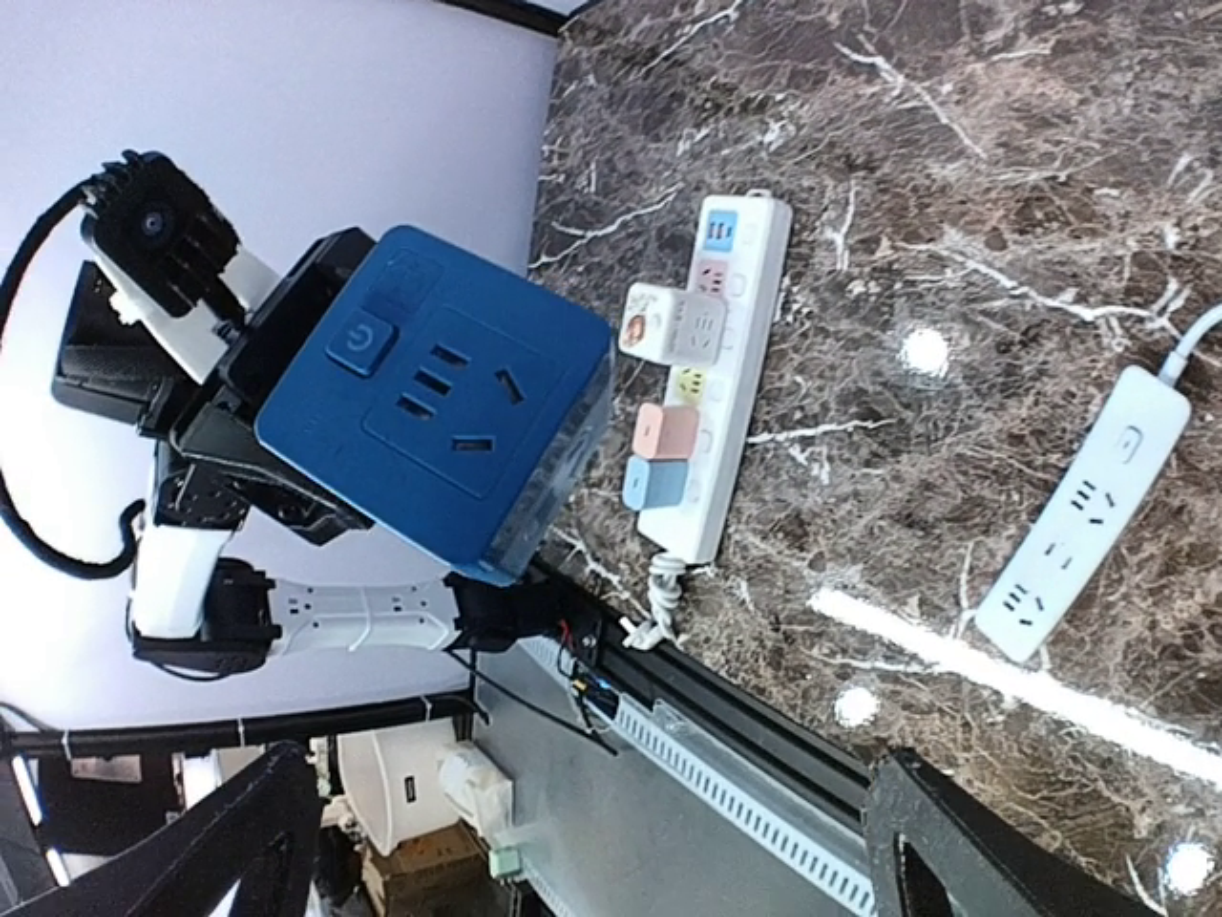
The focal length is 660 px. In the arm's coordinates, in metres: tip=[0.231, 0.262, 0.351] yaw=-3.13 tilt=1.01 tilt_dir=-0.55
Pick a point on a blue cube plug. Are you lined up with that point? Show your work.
Blue cube plug: pixel (443, 400)
Where the gripper would land if lowered vertically: (1077, 562)
Offset right in the picture ≈ -0.044 m
Offset up in the picture ≈ 0.066 m
Picture right, in the arm's axes = (cos(yaw), sin(yaw)) = (cos(-3.13), sin(-3.13)) = (-1.000, -0.012)
Picture up, in the arm's axes = (-sin(yaw), cos(yaw)) = (0.012, -1.000)
Move = offset right * picture right + offset up * picture up = -0.044 * (-1.000, -0.012) + 0.066 * (0.012, -1.000) = (0.045, -0.065) m
Goal = tip + move = (0.231, 0.262) + (0.045, -0.065) = (0.276, 0.197) m
Length of the move = sqrt(0.045^2 + (-0.065)^2) = 0.079 m
Lined up (within 0.02 m)? 0.079 >= 0.02, so no
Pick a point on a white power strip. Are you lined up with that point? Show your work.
White power strip: pixel (1142, 419)
Where the gripper would land if lowered vertically: (1077, 562)
Offset right in the picture ≈ 0.039 m
Offset up in the picture ≈ 0.075 m
Picture right, in the arm's axes = (cos(yaw), sin(yaw)) = (cos(-3.13), sin(-3.13)) = (-1.000, -0.012)
Picture up, in the arm's axes = (-sin(yaw), cos(yaw)) = (0.012, -1.000)
Move = offset right * picture right + offset up * picture up = 0.039 * (-1.000, -0.012) + 0.075 * (0.012, -1.000) = (-0.038, -0.075) m
Goal = tip + move = (0.231, 0.262) + (-0.038, -0.075) = (0.193, 0.187) m
Length of the move = sqrt((-0.038)^2 + (-0.075)^2) = 0.084 m
Lined up (within 0.02 m)? 0.084 >= 0.02, so no
